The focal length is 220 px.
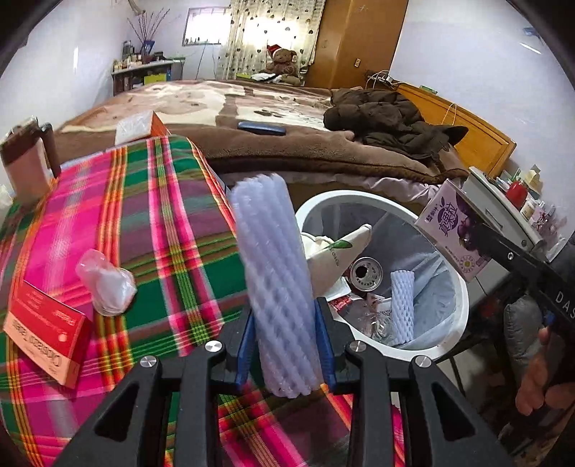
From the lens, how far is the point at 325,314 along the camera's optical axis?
3.95 inches

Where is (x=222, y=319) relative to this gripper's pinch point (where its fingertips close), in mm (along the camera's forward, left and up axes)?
(19, 44, -16)

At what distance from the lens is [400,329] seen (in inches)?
10.22

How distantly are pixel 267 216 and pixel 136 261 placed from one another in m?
0.131

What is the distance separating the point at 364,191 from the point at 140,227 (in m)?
0.601

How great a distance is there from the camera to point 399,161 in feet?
2.049

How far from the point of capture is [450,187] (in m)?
0.131

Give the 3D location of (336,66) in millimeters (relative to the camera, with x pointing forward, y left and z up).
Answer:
(1379, -442, 1554)

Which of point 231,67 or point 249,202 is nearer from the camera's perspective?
point 249,202

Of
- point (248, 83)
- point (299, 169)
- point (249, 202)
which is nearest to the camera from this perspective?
point (249, 202)

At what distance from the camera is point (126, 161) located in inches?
10.32

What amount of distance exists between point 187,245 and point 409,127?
3.077 feet

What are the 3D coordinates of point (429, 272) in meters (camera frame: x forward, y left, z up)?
(0.277, -0.216, -0.036)

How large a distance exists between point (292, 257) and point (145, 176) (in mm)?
254

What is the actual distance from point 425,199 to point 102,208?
874mm

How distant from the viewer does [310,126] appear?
2.456 feet

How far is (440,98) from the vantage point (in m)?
0.912

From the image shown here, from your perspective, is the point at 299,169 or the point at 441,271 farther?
the point at 299,169

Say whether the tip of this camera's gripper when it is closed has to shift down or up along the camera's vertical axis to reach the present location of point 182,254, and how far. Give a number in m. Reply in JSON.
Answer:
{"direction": "up", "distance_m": 0.030}

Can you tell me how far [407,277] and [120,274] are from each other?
13.52 inches

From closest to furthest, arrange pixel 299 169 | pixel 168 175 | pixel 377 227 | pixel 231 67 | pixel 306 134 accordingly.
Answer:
pixel 168 175 < pixel 377 227 < pixel 299 169 < pixel 306 134 < pixel 231 67

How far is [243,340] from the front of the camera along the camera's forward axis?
0.271ft

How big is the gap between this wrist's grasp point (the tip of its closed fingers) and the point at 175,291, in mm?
87

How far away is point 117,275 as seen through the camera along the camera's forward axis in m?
0.134

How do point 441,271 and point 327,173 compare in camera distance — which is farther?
point 327,173

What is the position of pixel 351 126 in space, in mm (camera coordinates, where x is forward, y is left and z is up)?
(708, -250, 455)

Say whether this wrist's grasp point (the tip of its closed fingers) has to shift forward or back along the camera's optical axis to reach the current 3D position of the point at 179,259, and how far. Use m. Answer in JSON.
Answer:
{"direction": "forward", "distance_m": 0.042}
